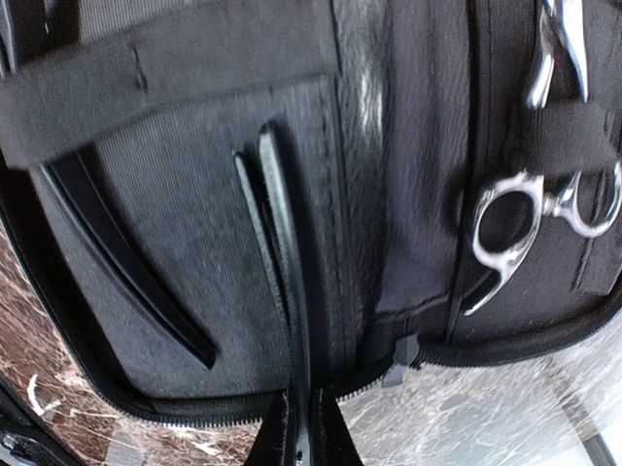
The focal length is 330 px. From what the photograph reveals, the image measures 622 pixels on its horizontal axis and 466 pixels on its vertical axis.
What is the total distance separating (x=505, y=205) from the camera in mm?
75

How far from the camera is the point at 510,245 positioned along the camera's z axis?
0.081 m

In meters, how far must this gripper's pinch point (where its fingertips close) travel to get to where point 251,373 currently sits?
0.019

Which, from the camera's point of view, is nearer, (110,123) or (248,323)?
(110,123)

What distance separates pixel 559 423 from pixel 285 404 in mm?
322

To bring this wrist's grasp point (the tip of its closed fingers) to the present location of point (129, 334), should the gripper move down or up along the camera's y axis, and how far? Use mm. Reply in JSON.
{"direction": "up", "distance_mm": 22}

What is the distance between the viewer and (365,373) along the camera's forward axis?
101 mm

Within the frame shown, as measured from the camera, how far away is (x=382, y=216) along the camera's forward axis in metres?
0.075

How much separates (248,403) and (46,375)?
0.103m

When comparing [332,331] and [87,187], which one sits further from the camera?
[332,331]

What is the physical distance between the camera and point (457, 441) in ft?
0.596

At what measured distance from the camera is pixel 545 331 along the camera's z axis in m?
0.104

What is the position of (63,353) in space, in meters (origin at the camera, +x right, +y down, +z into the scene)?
(-0.098, 0.049, 0.106)

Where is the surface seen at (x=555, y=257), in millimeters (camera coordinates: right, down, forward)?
(85, 8, 89)

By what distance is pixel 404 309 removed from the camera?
0.092 meters

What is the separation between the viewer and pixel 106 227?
2.65 inches

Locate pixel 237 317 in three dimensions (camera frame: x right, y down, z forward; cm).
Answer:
(-1.7, 2.2, 8.5)

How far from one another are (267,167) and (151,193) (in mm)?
26

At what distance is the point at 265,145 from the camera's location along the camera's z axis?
0.061 meters

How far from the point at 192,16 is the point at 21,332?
0.445ft

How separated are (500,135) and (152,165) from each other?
7.8 cm

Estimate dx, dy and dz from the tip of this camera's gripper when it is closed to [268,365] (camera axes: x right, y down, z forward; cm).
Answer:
(-1.1, -1.2, 0.2)

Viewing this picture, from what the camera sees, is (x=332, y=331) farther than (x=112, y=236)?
Yes

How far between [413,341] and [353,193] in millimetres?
55

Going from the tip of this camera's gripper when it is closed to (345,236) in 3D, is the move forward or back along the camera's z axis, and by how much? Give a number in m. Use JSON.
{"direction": "back", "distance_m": 0.017}
